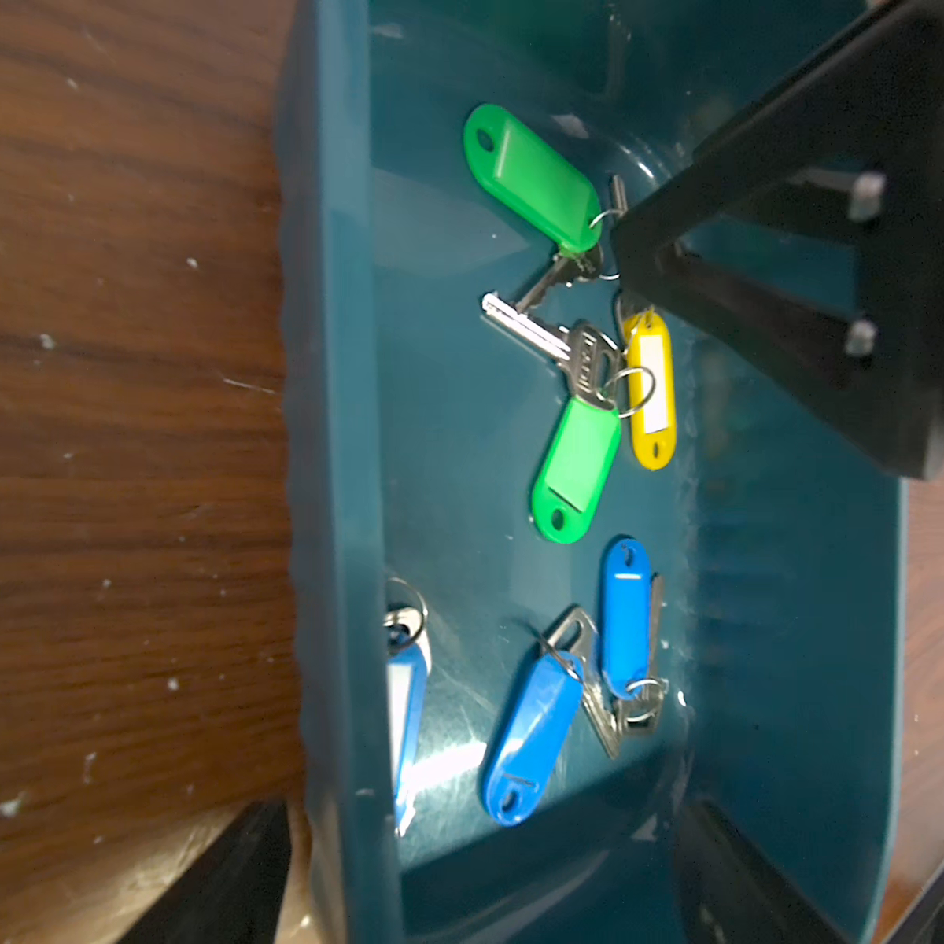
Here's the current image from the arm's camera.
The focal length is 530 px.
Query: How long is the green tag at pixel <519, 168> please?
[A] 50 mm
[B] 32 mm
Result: [A]
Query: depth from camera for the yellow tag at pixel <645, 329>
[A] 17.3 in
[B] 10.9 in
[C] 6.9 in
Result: [C]
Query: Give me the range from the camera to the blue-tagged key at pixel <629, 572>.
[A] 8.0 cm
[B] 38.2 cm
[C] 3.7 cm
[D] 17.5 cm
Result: [D]
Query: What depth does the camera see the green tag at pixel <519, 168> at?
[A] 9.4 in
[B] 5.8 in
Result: [B]
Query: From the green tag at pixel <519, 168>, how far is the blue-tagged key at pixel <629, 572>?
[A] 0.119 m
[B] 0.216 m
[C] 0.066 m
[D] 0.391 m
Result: [A]
